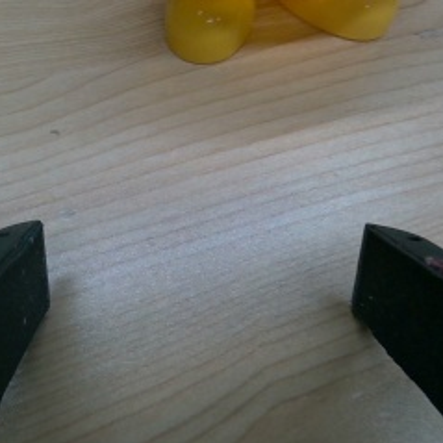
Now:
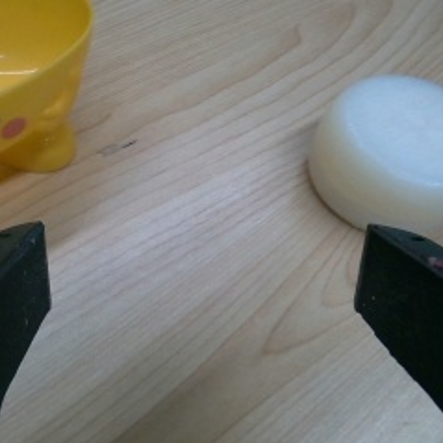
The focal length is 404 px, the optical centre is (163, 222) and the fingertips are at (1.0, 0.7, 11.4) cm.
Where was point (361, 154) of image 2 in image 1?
out of view
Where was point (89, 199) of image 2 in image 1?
[407, 77]
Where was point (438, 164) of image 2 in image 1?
out of view
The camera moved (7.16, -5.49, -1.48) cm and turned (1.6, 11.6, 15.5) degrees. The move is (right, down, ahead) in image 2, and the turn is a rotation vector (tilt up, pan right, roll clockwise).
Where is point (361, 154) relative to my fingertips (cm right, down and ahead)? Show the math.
Same point in image 1: out of view, so can't triangulate
Depth ~ 15.0 cm
Right of the camera = (x - centre x) * depth / focal length = (361 - 163) * 15.0 / 404 = 7.4 cm
Down from the camera = (y - centre y) * depth / focal length = (154 - 222) * 15.0 / 404 = -2.5 cm
From the fingertips = (right, down, depth) - fingertips = (7.4, -2.5, 15.0) - (1.0, 0.7, 11.4) = (6.4, -3.2, 3.6) cm
Between the fingers? no
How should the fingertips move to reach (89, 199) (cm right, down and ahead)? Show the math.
Same point in image 1: (407, 77)
Lens distortion: small
Without the rotation = (407, 77) rotated by (-1.6, -11.6, -15.5) degrees = (265, 57)
Disparity in x = 265 - 89 = 176 px
Pixels from centre = 265 - 163 = 102 px
Depth = (focal length * move right - pixels from centre * move ahead) / disparity = (404 * 7.16 - 102 * (-1.48)) / 176 = (2892.64 - (-150.96)) / 176 = 3043.6 / 176 = 17.3 cm
Right of the camera = (x - centre x) * depth / focal length = (89 - 163) * 17.3 / 404 = -3.2 cm
Down from the camera = (y - centre y) * depth / focal length = (199 - 222) * 17.3 / 404 = -1.0 cm
From the fingertips = (right, down, depth) - fingertips = (-3.2, -1.0, 17.3) - (1.0, 0.7, 11.4) = (-4.2, -1.7, 5.9) cm
Between the fingers? no
